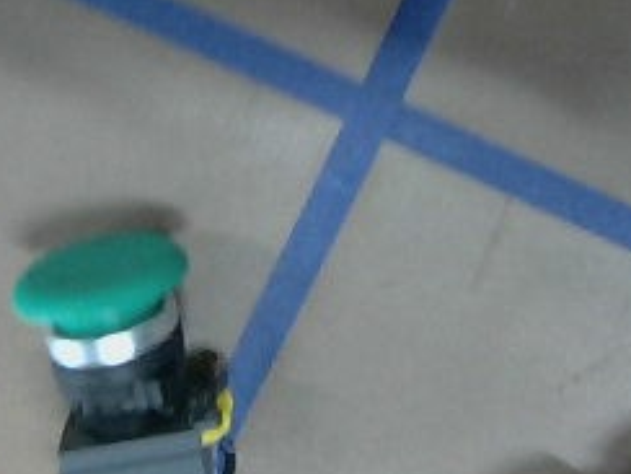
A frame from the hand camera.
The range from the camera to the green-capped button near (94,286) is 0.272 m.
The physical length of the green-capped button near (94,286) comes to roughly 0.040 m.
